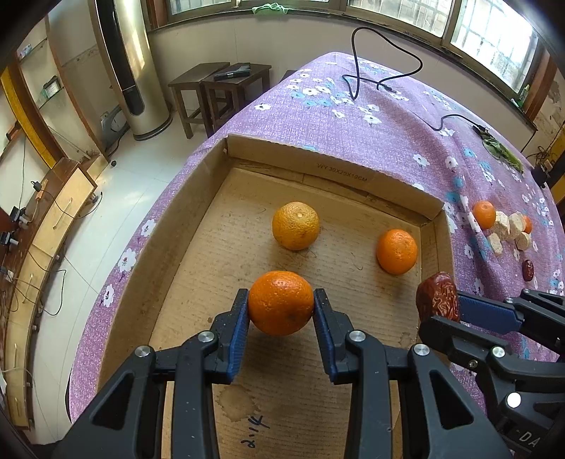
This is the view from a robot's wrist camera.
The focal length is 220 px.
the orange seen at (281,303) physical width	3.4 centimeters
farther from lens, the orange seen at (281,303) or the cardboard box seen at (332,168)	The cardboard box
range the cardboard box seen at (332,168) to the orange seen at (281,303)	11.5 centimeters
